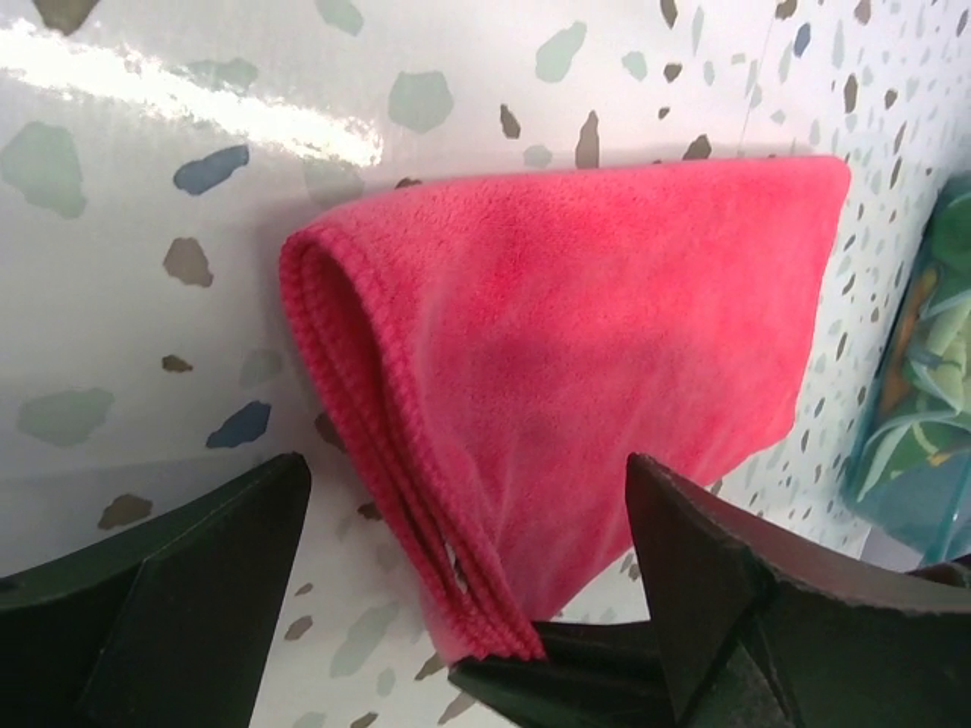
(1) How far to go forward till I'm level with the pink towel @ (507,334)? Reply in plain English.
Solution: Around 3.7cm forward.
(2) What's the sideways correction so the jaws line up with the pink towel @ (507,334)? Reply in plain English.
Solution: 1.2cm right, more or less.
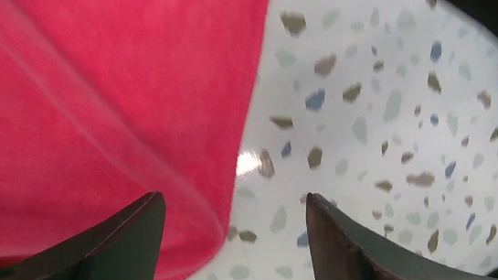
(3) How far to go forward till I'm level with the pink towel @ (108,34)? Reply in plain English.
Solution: Around 10.5cm forward.
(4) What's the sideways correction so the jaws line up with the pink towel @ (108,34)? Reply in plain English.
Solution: 7.6cm left, more or less.
